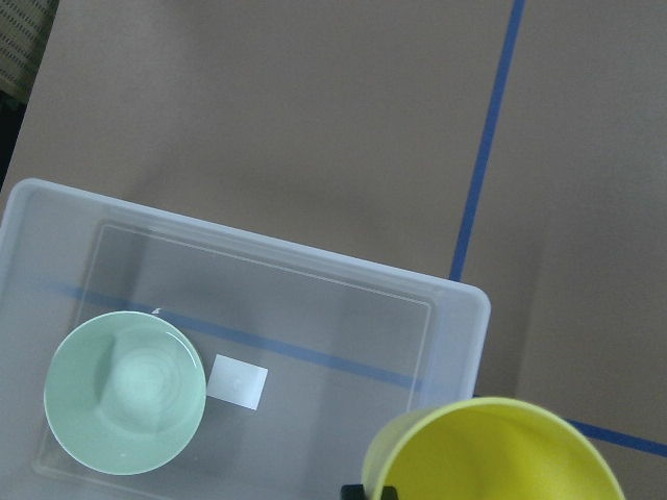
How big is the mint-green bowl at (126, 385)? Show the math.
Real size ≈ 10.8 cm
Opposite edges: (109, 473), (141, 313)
Apparent size = sqrt((141 - 109)^2 + (473 - 313)^2) = 163 px
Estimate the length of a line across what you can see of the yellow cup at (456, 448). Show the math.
Real size ≈ 8.3 cm
Opposite edges: (369, 448), (594, 448)
Apparent size = 594 - 369 = 225 px
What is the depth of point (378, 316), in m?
0.382
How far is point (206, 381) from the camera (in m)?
0.375
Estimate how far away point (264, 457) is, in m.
0.372
